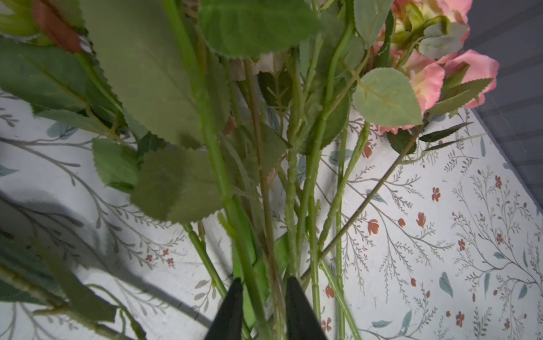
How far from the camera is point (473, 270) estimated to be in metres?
0.27

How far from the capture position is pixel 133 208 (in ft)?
0.43

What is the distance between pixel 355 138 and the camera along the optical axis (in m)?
0.21

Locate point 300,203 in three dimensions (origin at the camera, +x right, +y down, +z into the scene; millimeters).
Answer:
(21, 23, 153)

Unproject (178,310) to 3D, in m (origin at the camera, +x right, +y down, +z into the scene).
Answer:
(-0.064, 0.089, 0.135)

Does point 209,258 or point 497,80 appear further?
point 497,80

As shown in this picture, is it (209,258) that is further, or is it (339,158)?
(339,158)

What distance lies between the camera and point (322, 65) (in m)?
0.13

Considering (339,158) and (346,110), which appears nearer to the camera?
(346,110)

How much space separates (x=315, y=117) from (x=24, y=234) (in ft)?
0.58

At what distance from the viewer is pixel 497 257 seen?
11.55 inches

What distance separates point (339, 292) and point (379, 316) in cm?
6.3

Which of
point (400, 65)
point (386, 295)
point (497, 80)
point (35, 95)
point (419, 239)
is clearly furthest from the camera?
point (497, 80)

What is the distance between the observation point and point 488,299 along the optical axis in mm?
277

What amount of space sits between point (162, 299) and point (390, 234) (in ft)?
0.71

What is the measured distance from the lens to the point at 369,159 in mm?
216

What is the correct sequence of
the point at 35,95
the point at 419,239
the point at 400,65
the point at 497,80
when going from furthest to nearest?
the point at 497,80
the point at 419,239
the point at 400,65
the point at 35,95

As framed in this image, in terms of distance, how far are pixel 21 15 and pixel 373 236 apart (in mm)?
286

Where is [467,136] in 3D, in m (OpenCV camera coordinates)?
(0.267, -0.043, 0.290)

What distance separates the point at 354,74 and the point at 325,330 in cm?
19.2

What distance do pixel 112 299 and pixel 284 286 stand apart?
11.0cm

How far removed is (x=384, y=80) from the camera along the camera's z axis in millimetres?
137

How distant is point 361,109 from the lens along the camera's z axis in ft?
0.46
